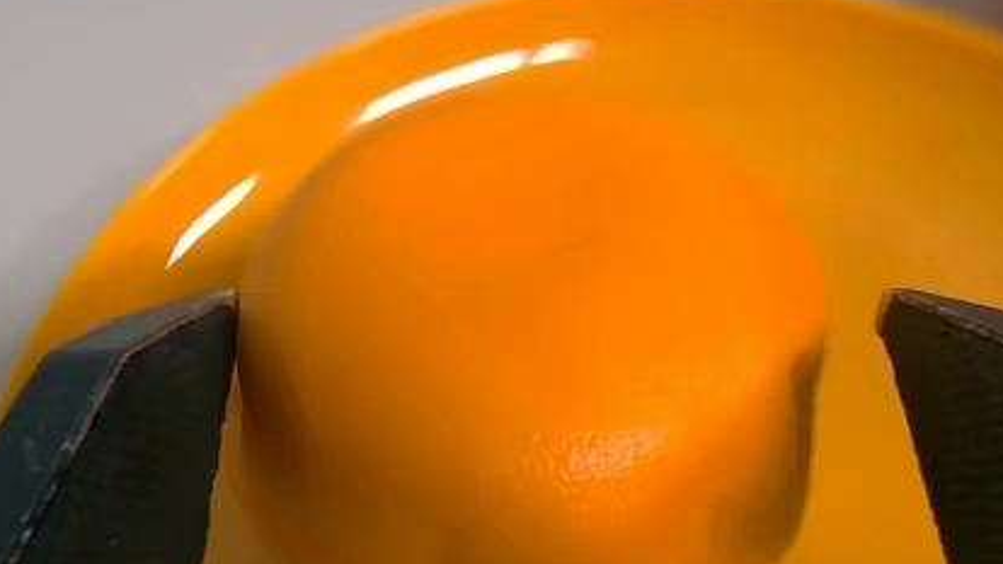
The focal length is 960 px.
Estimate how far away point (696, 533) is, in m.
0.088
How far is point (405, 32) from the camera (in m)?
0.184
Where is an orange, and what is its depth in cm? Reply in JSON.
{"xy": [536, 383], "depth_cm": 8.3}
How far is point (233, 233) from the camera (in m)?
0.165
